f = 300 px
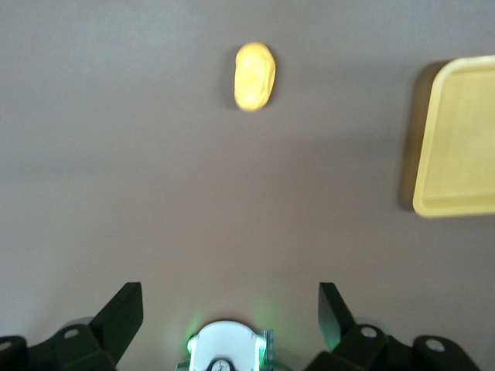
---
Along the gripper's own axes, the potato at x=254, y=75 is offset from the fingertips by 2 centimetres right, 20 centimetres up and 27 centimetres forward.
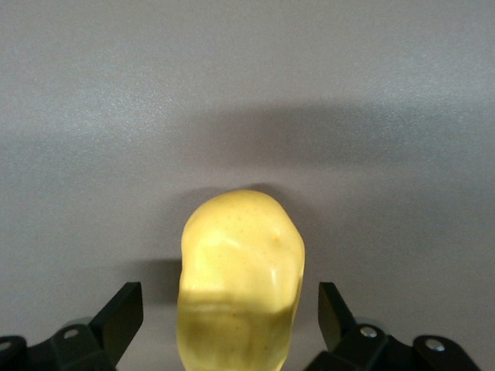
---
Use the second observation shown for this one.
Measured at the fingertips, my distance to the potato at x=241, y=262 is 5 centimetres.
